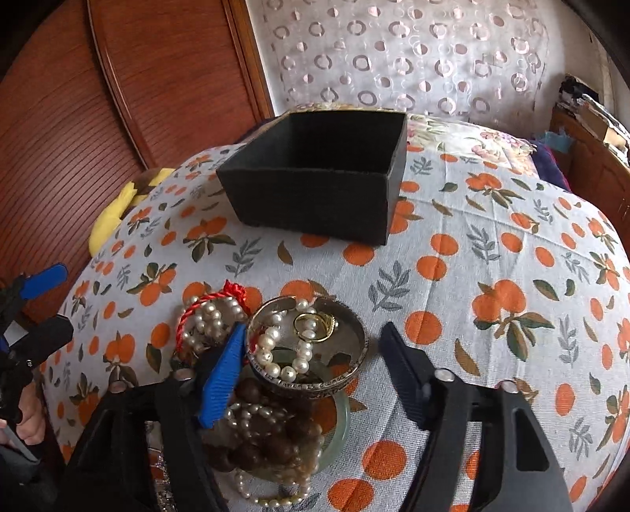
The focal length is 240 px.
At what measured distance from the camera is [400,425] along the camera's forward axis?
9.2cm

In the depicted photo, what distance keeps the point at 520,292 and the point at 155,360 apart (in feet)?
0.84

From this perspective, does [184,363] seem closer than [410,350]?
No

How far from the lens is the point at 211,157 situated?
13.47 inches

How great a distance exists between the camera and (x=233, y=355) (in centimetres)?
9.3

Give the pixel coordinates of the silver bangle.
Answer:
[307,351]

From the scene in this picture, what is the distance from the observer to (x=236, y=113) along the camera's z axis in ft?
3.25

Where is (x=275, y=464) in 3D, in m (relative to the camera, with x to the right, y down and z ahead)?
(-0.017, 0.086, 0.078)

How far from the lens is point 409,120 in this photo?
0.94m

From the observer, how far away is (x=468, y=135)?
0.81 metres

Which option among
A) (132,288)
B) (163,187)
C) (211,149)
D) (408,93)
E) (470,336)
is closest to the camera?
(470,336)

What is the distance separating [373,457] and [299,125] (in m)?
0.28

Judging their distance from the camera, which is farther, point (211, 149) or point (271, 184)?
point (211, 149)

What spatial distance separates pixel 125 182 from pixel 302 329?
90.1 cm

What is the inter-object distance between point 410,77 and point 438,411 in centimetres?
206.5

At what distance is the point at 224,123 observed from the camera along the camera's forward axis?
951 mm

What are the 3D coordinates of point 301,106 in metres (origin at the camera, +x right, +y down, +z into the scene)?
(-0.071, -0.935, 1.198)

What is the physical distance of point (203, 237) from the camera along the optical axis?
8.17 inches
